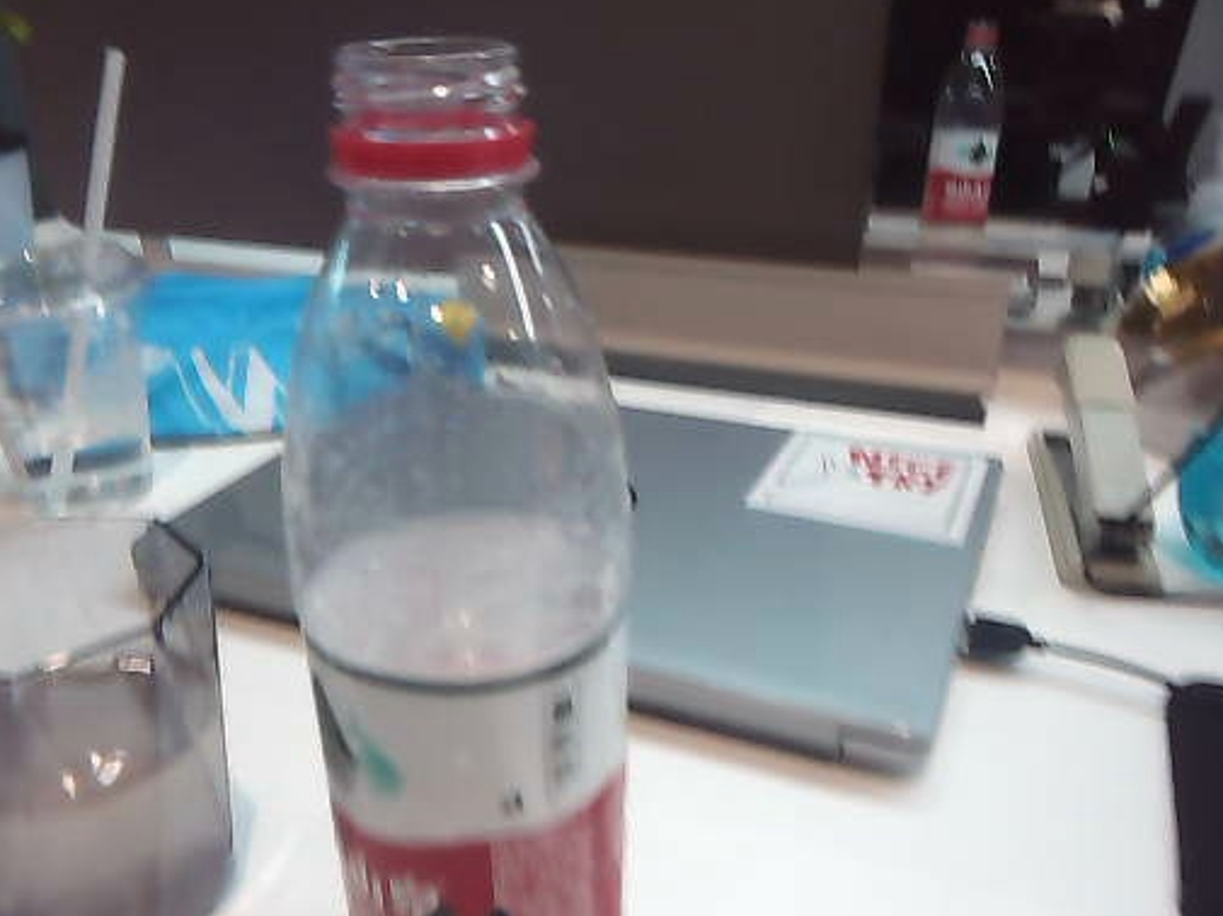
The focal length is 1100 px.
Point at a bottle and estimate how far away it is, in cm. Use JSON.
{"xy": [451, 464], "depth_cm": 17.7}
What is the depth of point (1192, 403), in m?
0.52
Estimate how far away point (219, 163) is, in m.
0.87
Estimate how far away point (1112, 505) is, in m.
0.44
